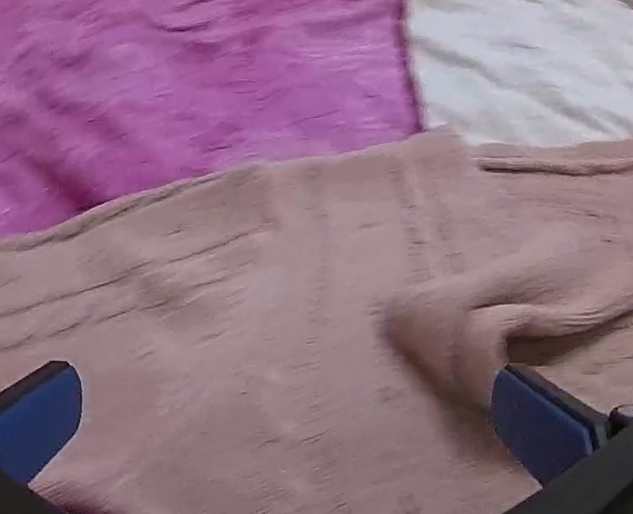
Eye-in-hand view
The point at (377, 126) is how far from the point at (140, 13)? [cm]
26.0 cm.

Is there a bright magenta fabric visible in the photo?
Yes, a bright magenta fabric is visible in the upper left of the photo.

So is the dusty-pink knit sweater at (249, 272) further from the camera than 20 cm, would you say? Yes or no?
Yes.

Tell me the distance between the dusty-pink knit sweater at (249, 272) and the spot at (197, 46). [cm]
25.3 cm.

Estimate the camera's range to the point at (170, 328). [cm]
27.5 cm.

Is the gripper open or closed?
The gripper is open.

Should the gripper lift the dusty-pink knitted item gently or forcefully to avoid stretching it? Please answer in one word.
Gently

